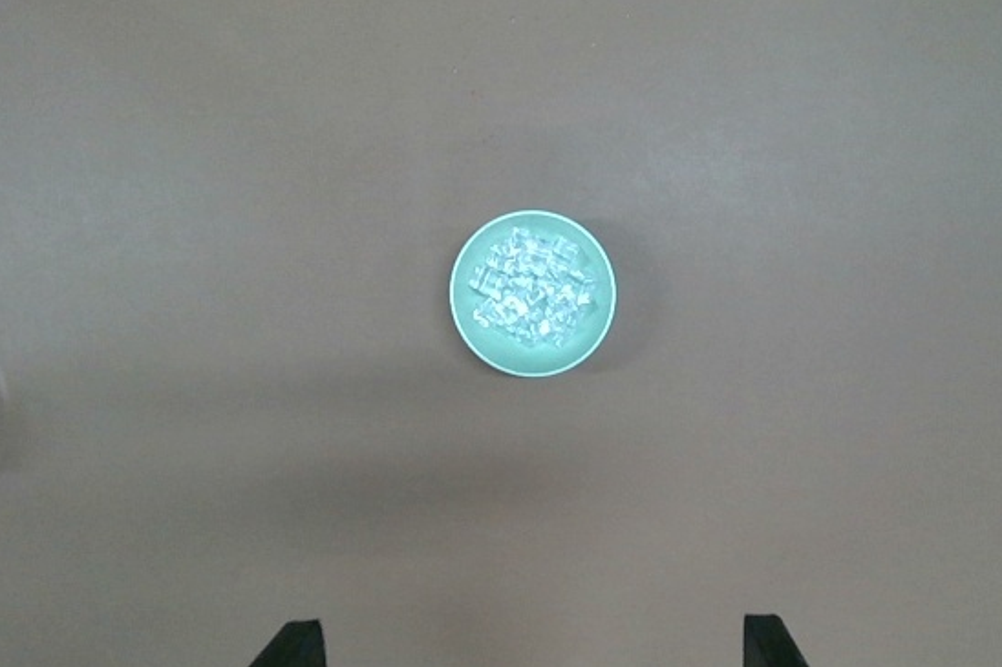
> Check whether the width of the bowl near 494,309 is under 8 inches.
Yes
